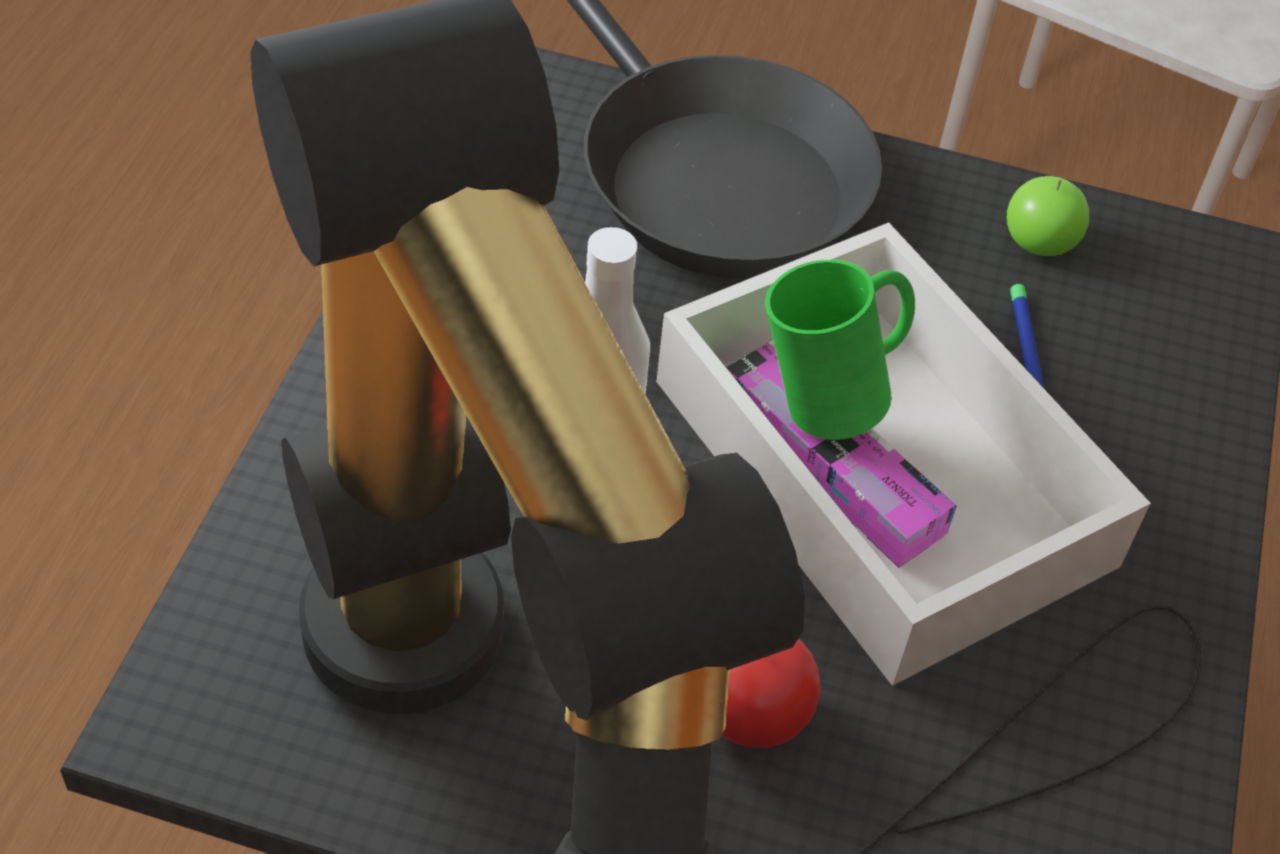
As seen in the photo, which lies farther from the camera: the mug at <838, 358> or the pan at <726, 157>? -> the pan
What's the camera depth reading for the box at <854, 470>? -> 1.28 m
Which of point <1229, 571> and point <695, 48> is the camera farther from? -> point <695, 48>
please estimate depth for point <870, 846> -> 1.14 m
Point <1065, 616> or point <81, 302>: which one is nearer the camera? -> point <1065, 616>
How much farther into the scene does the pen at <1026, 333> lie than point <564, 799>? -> 0.26 m
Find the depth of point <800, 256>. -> 1.42 m
